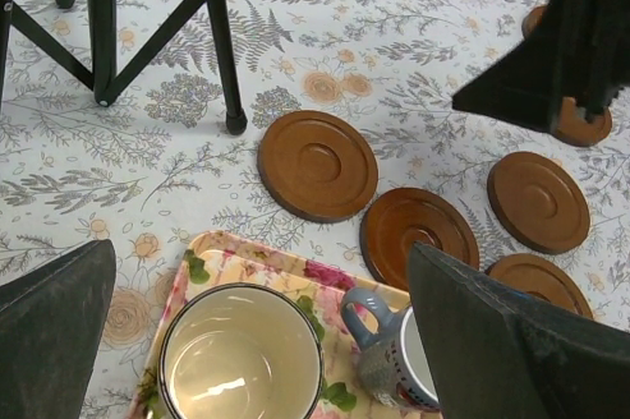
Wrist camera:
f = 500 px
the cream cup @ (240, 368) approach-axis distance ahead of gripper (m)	0.046
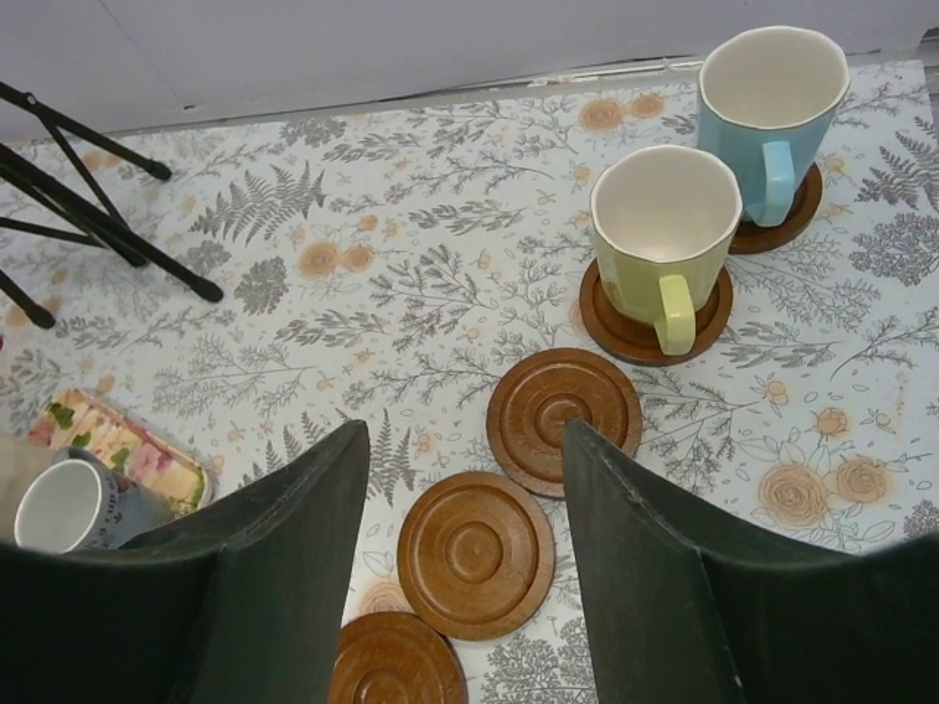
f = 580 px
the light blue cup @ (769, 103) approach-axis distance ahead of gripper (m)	0.278
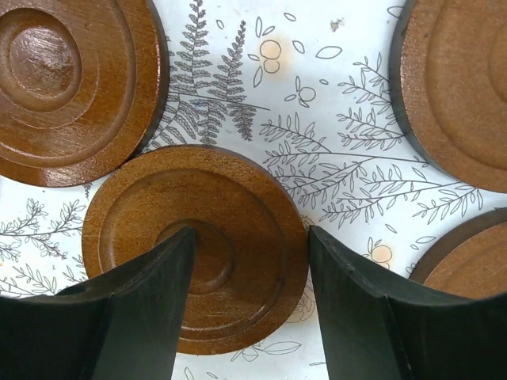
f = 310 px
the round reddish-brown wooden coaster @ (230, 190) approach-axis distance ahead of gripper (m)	0.009
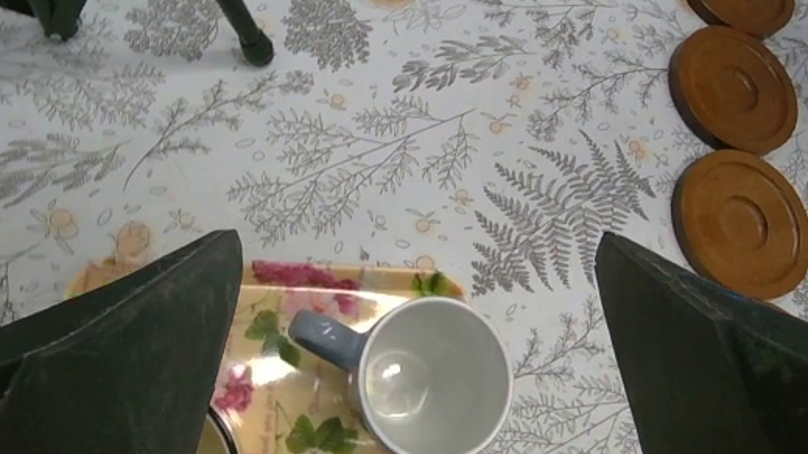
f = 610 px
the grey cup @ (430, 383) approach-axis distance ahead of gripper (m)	0.039
